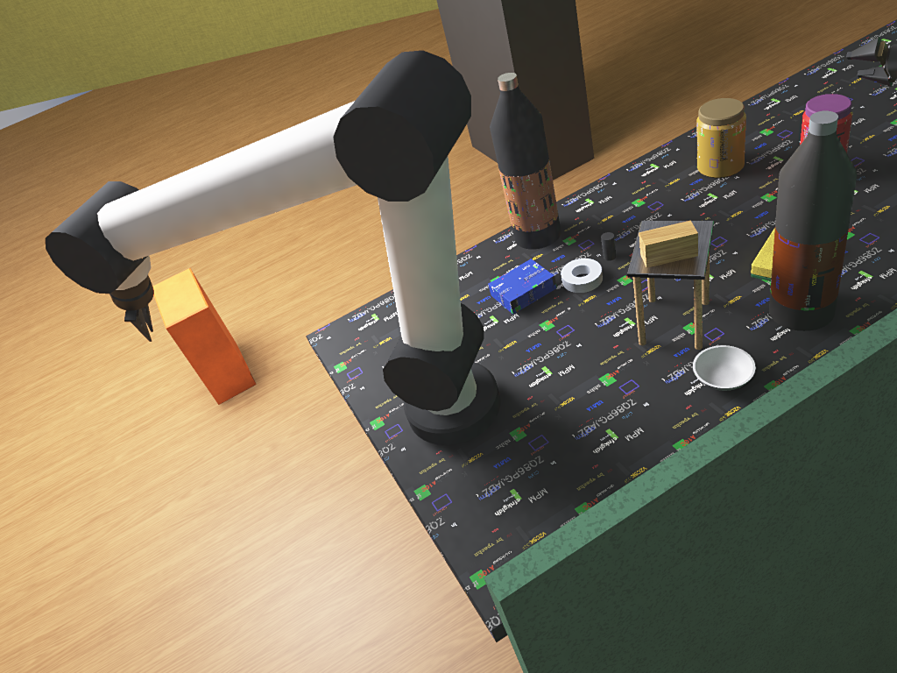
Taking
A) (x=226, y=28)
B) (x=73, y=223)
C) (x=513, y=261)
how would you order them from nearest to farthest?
(x=73, y=223)
(x=513, y=261)
(x=226, y=28)

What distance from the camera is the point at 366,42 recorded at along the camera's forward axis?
4088 mm

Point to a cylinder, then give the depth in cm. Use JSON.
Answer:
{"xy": [608, 246], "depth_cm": 122.8}

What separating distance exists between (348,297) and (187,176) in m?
1.519

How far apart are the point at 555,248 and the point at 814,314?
0.454m

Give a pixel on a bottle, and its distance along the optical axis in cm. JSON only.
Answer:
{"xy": [811, 228], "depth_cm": 91.5}

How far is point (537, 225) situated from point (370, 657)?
93.3cm

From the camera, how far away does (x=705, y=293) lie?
1.101 meters

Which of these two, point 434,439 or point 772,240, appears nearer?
point 434,439

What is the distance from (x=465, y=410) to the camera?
3.386 feet

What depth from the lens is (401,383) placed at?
0.983 meters

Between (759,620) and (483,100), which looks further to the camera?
(483,100)

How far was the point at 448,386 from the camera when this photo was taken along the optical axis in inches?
37.49

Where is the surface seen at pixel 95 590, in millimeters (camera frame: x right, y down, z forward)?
(-866, 623, 1774)

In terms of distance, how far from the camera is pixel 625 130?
107.55 inches

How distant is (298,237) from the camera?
274.4 cm

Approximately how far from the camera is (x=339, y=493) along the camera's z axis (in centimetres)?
180.7

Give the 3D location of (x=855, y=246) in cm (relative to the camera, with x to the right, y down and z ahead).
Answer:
(63.6, -14.0, 113.0)

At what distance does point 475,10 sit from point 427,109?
1.822 meters
